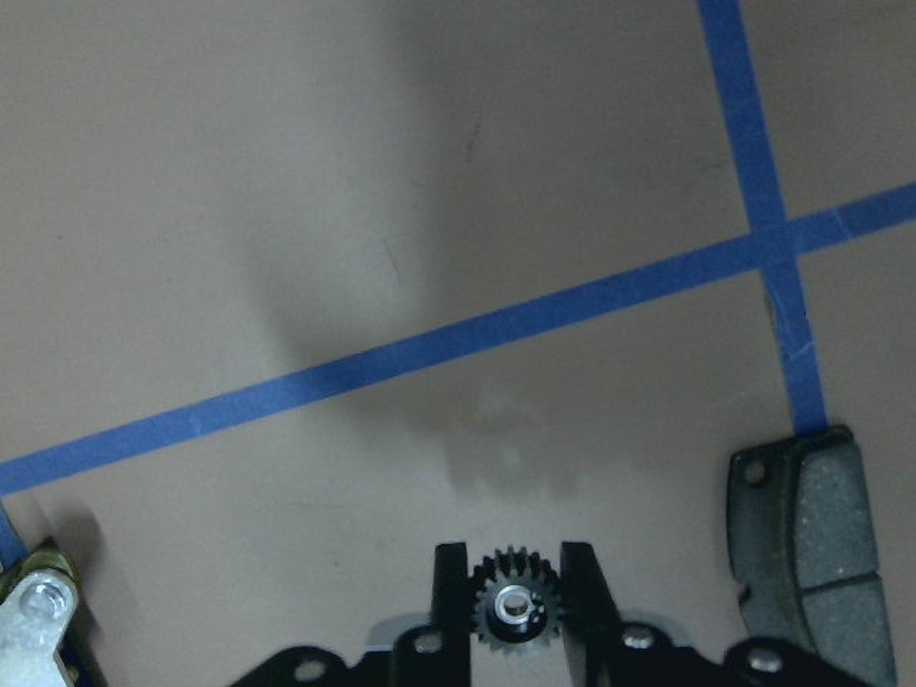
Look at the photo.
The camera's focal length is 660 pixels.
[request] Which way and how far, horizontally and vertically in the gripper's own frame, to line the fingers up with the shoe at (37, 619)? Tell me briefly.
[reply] It's 130 millimeters to the left and 20 millimeters down.
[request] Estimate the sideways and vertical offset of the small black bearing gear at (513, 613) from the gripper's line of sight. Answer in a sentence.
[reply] Lining up the fingers on the small black bearing gear at (513, 613) means moving them 1 millimeter to the left and 4 millimeters down.
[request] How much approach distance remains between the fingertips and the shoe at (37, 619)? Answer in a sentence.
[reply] The approach-axis offset between the TCP and the shoe at (37, 619) is 19 millimeters.
